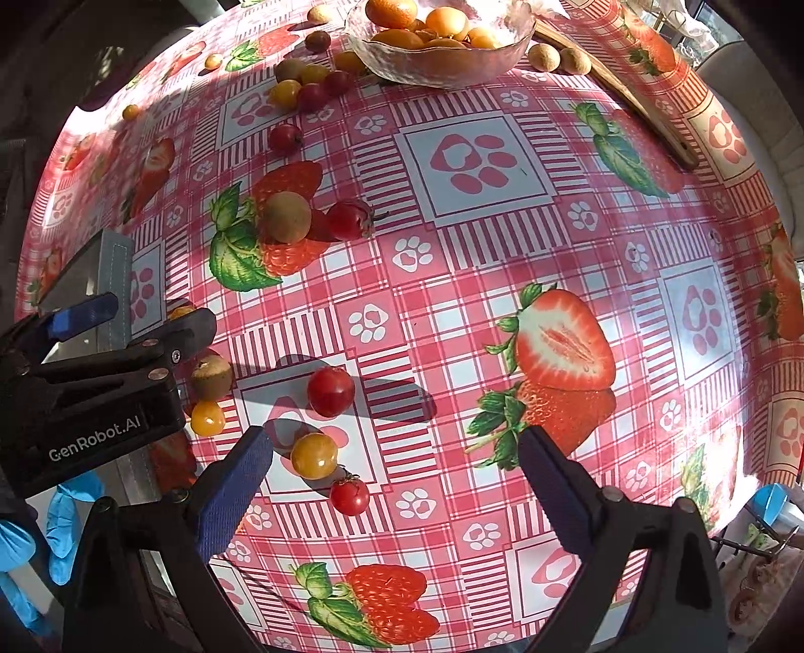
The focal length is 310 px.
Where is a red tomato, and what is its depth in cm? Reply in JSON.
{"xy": [330, 389], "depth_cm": 13.7}
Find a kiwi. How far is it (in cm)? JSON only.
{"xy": [210, 379], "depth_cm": 14.5}
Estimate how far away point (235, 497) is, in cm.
7.8
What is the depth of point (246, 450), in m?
0.090
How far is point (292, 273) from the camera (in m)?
0.160
